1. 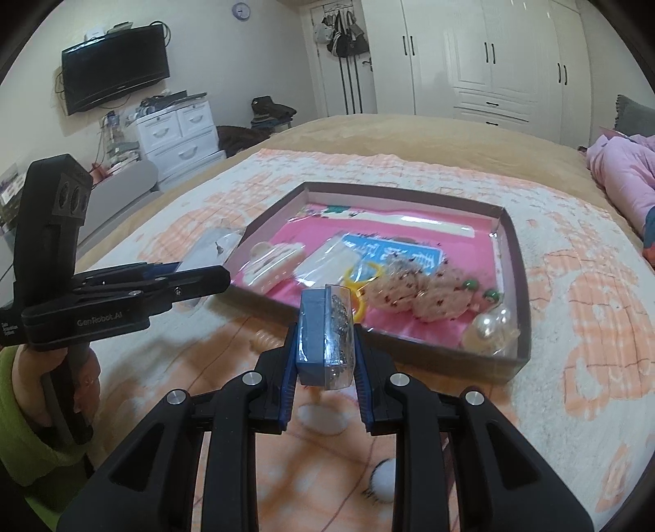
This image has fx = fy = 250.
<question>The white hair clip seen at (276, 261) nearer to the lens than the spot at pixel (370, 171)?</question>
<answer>yes</answer>
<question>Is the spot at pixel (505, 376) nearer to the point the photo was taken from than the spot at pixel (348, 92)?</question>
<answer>yes</answer>
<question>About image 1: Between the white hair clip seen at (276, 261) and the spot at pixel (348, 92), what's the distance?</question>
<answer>approx 325.9 centimetres</answer>
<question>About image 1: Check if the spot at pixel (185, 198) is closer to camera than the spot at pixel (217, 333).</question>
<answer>no</answer>
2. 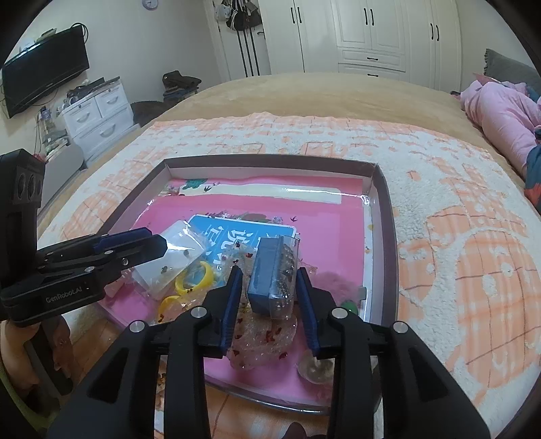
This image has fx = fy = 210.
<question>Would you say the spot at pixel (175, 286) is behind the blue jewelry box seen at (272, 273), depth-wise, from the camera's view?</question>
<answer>yes</answer>
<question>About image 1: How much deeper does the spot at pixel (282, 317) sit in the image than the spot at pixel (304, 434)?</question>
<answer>Just about 6.6 centimetres.</answer>
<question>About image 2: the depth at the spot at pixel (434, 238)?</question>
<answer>15.8 centimetres or so.</answer>
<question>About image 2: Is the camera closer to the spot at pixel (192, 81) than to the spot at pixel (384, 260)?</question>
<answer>no</answer>
